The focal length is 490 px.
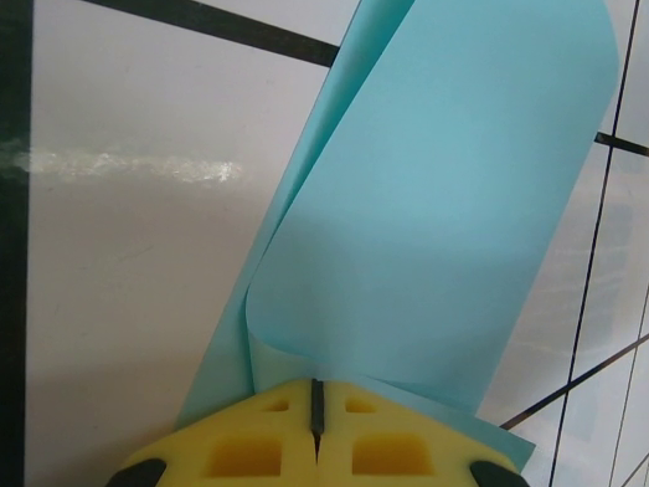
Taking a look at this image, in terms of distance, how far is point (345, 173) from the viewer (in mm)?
92

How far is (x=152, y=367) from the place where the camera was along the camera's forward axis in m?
0.072

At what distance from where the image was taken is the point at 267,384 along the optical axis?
0.288 feet

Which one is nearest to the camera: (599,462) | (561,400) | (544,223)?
(544,223)

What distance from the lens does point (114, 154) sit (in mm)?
62

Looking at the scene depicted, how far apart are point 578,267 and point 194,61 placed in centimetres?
17.0

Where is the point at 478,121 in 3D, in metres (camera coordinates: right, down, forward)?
(0.038, -0.030, 0.120)

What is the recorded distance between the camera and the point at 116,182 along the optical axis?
0.063 metres

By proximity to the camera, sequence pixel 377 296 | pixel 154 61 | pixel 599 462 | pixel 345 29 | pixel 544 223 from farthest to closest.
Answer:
pixel 599 462 → pixel 544 223 → pixel 377 296 → pixel 345 29 → pixel 154 61

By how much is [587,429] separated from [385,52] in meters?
0.221

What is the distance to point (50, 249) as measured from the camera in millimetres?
59

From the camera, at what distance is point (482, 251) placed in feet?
0.440

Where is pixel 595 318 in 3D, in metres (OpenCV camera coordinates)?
(0.116, 0.032, 0.214)

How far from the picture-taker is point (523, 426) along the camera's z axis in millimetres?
179

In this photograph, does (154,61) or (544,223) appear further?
(544,223)

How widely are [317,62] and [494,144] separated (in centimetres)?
6.5

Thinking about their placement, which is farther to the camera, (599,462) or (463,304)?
(599,462)

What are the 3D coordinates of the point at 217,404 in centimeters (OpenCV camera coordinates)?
(-1.8, 2.7, 8.2)

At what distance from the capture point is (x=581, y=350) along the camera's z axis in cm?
20.9

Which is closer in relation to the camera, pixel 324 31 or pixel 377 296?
pixel 324 31

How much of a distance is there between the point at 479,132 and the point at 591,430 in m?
0.192

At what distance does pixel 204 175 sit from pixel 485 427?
0.125 metres

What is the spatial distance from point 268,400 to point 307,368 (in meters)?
0.014
